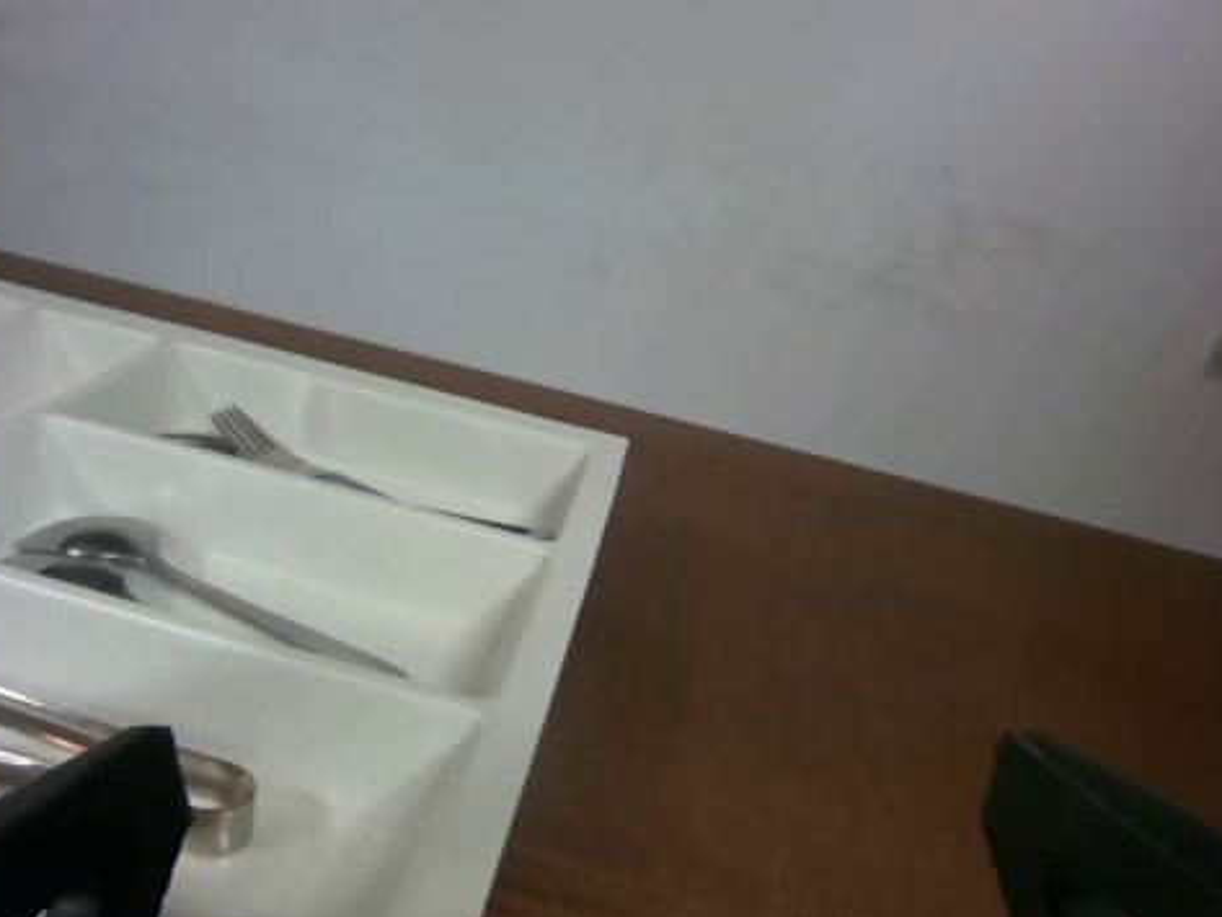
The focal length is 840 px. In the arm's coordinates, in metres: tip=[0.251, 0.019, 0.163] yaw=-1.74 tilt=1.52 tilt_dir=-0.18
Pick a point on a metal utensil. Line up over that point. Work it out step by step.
Metal utensil: pixel (114, 541)
Going straight down, the gripper lands: below the picture
Gap right in the picture ~ -0.178 m
Gap up in the picture ~ 0.238 m
Picture right, in the arm's axes = (cos(yaw), sin(yaw)) = (cos(-1.74), sin(-1.74)) = (-0.168, -0.986)
Picture up, in the arm's axes = (-sin(yaw), cos(yaw)) = (0.986, -0.168)
Move = gap right * picture right + gap up * picture up = -0.178 * (-0.168, -0.986) + 0.238 * (0.986, -0.168) = (0.265, 0.136) m
New position = tip + move = (0.251, 0.019) + (0.265, 0.136) = (0.516, 0.155) m
Length of the move = sqrt(0.265**2 + 0.136**2) = 0.298 m
Lined up before moving (within 0.02 m)? 0.298 >= 0.02, so no
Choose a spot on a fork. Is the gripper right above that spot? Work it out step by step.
Fork: pixel (236, 422)
Going straight down, the gripper lands: below the picture
Gap right in the picture ~ -0.169 m
Gap up in the picture ~ 0.361 m
Picture right, in the arm's axes = (cos(yaw), sin(yaw)) = (cos(-1.74), sin(-1.74)) = (-0.168, -0.986)
Picture up, in the arm's axes = (-sin(yaw), cos(yaw)) = (0.986, -0.168)
Move = gap right * picture right + gap up * picture up = -0.169 * (-0.168, -0.986) + 0.361 * (0.986, -0.168) = (0.384, 0.106) m
New position = tip + move = (0.251, 0.019) + (0.384, 0.106) = (0.635, 0.125) m
Length of the move = sqrt(0.384**2 + 0.106**2) = 0.398 m
Lined up (within 0.02 m)? 0.398 >= 0.02, so no
